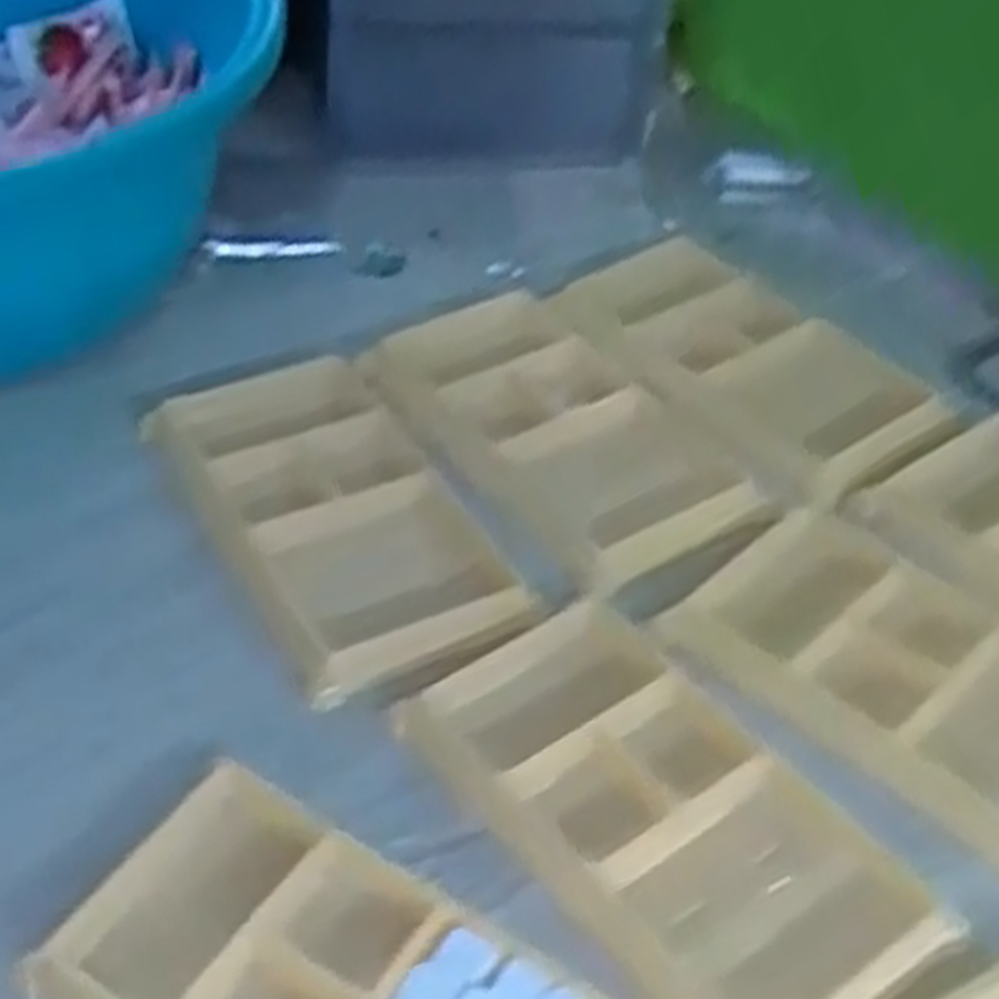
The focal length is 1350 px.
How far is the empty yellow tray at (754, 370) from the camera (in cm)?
47.3
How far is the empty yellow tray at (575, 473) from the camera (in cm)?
44.0
